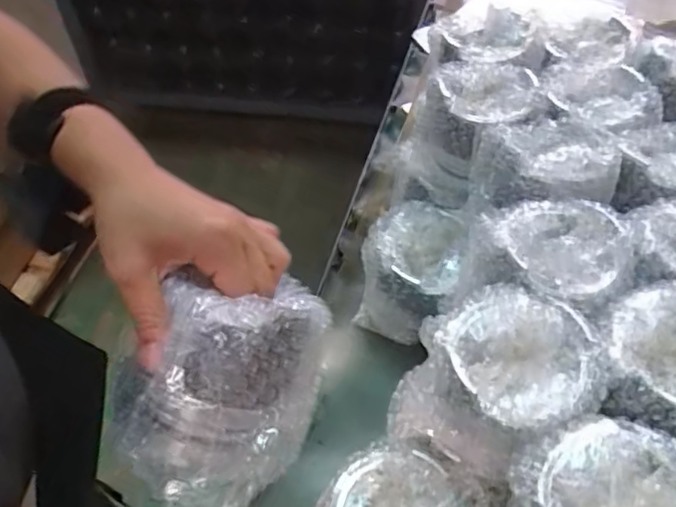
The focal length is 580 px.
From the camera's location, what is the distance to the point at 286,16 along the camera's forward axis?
1.709 m

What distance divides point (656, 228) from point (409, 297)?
0.222 m

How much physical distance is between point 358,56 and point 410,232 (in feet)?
3.928

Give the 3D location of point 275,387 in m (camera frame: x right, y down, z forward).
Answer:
(-0.035, 0.076, 0.332)

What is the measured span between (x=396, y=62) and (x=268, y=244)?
1.329 metres

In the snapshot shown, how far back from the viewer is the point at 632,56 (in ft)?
2.102

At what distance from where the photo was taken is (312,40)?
173.8 cm

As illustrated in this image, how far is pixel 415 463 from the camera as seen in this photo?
45.0 cm

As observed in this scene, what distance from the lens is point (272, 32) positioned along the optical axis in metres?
1.781

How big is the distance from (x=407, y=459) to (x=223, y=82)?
1.710 m

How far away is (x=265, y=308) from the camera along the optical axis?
0.320m

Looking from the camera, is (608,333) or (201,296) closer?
(201,296)

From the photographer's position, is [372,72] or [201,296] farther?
[372,72]

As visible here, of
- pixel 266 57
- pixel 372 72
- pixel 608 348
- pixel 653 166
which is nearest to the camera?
pixel 608 348

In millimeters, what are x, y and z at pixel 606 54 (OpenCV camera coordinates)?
(297, -219, 644)

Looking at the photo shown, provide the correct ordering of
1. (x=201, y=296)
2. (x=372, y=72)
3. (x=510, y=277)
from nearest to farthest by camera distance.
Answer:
(x=201, y=296), (x=510, y=277), (x=372, y=72)

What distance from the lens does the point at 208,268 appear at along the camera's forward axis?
1.094 ft

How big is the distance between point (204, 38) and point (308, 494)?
1.636 metres

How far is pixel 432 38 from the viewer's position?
26.76 inches

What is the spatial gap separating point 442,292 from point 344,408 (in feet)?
0.503

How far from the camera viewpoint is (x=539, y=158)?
50.8 cm

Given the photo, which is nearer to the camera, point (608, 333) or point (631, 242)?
point (608, 333)

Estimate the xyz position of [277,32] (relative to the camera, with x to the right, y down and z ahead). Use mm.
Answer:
(-185, -672, 1776)
